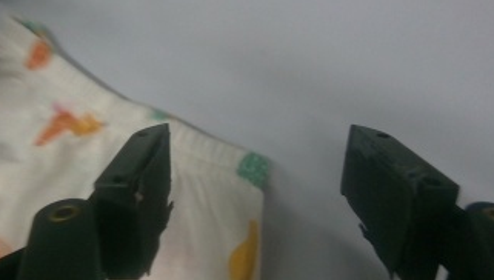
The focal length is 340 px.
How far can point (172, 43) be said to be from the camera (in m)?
0.18

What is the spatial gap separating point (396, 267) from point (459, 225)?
1.6cm

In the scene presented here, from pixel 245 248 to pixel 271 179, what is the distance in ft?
0.10

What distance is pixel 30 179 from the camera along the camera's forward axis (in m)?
0.15

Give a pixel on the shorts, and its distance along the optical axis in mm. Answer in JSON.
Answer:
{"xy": [237, 171], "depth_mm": 145}

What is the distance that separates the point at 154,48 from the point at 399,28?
0.12 meters

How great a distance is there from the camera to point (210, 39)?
0.18 meters

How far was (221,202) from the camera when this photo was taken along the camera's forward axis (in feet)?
0.46

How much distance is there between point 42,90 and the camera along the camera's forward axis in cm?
17.4

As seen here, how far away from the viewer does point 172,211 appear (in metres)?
0.14

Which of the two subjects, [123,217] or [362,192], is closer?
[123,217]

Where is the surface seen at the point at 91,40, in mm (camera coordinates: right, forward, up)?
(-90, 186, 57)

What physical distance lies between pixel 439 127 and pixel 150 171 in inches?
4.87

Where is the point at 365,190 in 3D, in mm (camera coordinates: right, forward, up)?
(30, 89, -13)

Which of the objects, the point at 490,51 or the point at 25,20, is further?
the point at 25,20

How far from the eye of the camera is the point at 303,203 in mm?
138

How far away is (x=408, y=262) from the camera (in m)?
0.07

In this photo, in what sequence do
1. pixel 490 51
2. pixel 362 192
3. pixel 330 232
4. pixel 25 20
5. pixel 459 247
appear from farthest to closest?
pixel 25 20 > pixel 490 51 > pixel 330 232 > pixel 362 192 > pixel 459 247
